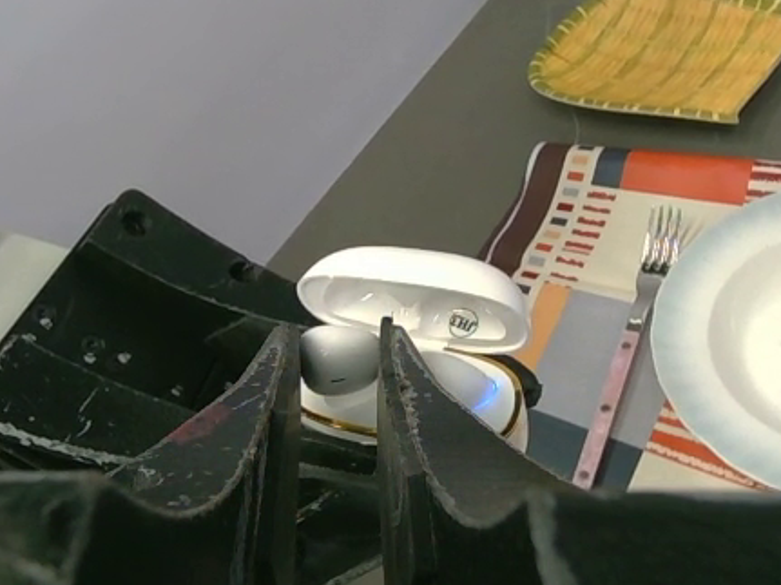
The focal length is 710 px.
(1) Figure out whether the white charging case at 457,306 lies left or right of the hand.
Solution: Confirmed: right.
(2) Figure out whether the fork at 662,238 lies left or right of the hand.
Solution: Confirmed: right.
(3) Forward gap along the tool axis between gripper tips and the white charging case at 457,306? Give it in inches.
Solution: I'd say 0.3 in.
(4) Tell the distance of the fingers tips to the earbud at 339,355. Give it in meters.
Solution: That's about 0.005 m.
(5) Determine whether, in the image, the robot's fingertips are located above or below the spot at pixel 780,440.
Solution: In the image, the robot's fingertips are above the spot at pixel 780,440.
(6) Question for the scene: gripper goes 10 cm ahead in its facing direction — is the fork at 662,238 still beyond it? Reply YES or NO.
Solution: YES.
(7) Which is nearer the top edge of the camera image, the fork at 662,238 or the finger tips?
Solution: The fork at 662,238 is closer to the top edge than the finger tips.
